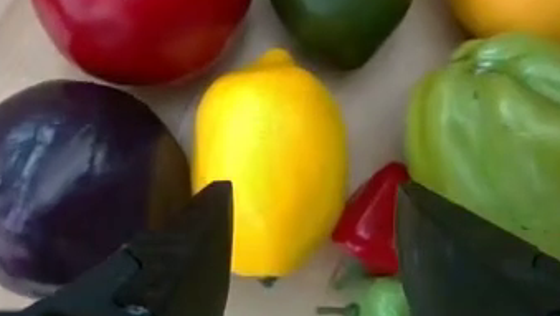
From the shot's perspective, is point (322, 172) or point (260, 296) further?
point (260, 296)

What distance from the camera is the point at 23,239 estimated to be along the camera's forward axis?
0.14m

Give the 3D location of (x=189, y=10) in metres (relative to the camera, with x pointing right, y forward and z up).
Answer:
(-0.027, 0.154, 0.043)

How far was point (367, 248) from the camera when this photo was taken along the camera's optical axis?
174 millimetres

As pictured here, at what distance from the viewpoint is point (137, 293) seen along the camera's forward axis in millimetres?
63

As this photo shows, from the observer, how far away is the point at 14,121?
0.492 feet

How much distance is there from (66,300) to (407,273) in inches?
2.40

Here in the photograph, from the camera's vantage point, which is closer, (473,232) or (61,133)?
(473,232)

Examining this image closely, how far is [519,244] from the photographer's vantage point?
0.258ft

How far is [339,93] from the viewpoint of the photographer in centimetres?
20.1

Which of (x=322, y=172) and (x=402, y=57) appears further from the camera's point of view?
(x=402, y=57)

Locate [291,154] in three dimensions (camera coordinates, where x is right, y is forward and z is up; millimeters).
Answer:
(3, 154, 1)

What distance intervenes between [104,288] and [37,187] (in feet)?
0.31

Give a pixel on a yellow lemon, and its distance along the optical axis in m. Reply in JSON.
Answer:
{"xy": [270, 158], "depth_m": 0.153}

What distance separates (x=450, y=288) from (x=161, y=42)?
0.11m

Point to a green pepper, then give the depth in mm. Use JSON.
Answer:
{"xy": [549, 153], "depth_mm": 130}

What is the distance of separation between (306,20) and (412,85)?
0.189 ft

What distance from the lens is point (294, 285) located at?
19.7 centimetres

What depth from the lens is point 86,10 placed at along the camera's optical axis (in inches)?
5.69
